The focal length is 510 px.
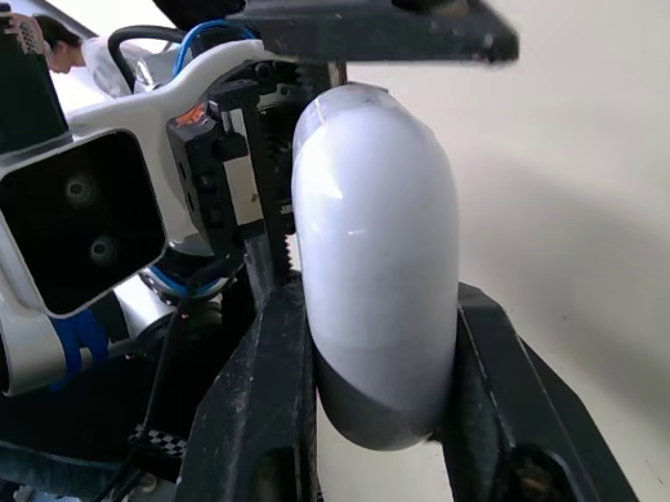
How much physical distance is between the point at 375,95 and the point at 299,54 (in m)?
0.039

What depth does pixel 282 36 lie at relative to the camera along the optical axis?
0.106 meters

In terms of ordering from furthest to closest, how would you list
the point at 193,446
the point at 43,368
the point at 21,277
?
the point at 43,368, the point at 21,277, the point at 193,446

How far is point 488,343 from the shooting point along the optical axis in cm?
6.7

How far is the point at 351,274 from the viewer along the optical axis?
0.206 feet

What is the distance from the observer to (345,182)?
0.062 metres

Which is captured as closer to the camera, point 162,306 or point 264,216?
point 264,216

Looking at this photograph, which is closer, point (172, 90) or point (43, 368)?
point (172, 90)

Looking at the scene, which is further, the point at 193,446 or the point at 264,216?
the point at 264,216

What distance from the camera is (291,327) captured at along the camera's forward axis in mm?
72

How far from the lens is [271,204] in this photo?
137 mm

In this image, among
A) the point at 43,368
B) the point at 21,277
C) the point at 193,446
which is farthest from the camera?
the point at 43,368

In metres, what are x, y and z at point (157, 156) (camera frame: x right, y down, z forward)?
(-0.052, -0.028, 0.146)

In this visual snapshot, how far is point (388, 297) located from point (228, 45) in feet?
0.407

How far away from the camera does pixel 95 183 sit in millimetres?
130

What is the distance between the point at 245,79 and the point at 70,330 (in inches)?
9.63

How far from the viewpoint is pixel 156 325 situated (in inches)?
13.81

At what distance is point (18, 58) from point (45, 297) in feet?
0.195

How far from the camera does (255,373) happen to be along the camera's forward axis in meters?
0.064

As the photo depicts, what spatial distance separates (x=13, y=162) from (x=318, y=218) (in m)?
0.091

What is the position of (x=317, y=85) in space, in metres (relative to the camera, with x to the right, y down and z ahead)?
(-0.005, -0.045, 0.136)

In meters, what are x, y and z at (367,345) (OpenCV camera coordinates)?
(0.004, 0.012, 0.064)

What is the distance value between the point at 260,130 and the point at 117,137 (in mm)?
38
